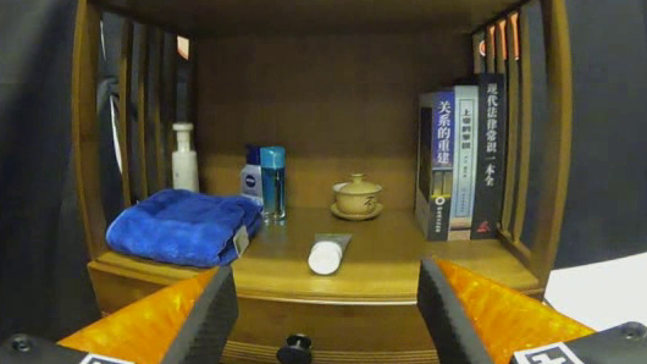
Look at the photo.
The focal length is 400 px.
> I want to know how far the teacup at (358, 196) is from the folded blue towel at (183, 226).
Close to 294 millimeters.
> The folded blue towel at (183, 226) or the teacup at (358, 196), which one's closer?
the folded blue towel
> what is distance of the spot at (338, 189) to the camera
The camera is 686 millimeters from the spot at (338, 189).
> Report the depth value at the spot at (289, 132).
755 millimeters, roughly.
> Given 400 millimeters, is the spot at (425, 230) nearer the camera than that?
No.
> Need depth of the spot at (360, 326) from the camera.
Looks like 428 millimeters.
